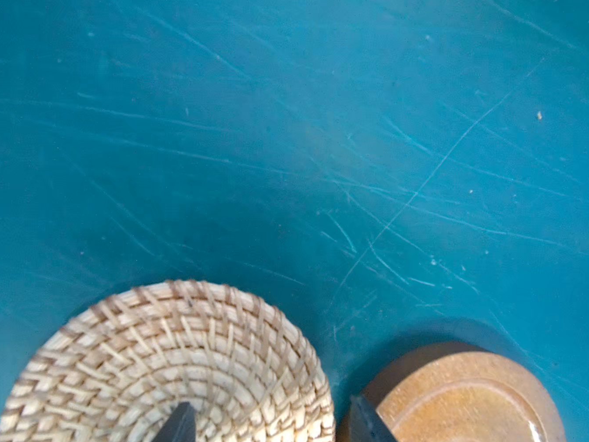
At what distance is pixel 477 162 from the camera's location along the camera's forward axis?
5.06 inches

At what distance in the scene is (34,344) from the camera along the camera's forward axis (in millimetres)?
81

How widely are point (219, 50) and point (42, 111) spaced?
5.6 centimetres

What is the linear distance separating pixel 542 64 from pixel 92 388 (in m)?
0.205

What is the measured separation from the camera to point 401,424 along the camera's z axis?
112mm

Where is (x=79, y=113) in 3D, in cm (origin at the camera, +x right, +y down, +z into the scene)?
(-6.5, -3.0, 8.6)

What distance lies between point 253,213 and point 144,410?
0.067 meters

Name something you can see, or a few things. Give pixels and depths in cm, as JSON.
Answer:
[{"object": "wooden disc", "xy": [472, 407], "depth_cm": 12.2}]

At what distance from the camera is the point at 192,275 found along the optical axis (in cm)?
9.5

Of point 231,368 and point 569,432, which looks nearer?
point 231,368

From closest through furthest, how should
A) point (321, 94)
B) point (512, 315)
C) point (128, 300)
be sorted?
point (128, 300)
point (321, 94)
point (512, 315)

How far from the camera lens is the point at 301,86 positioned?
107 millimetres

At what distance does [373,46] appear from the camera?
0.378ft

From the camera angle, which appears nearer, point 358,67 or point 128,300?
point 128,300

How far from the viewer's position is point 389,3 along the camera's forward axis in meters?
0.118

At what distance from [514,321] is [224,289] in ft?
0.418

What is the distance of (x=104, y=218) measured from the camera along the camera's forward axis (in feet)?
0.287

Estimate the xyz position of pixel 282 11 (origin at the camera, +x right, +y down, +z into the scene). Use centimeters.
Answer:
(-0.5, -6.6, 10.5)
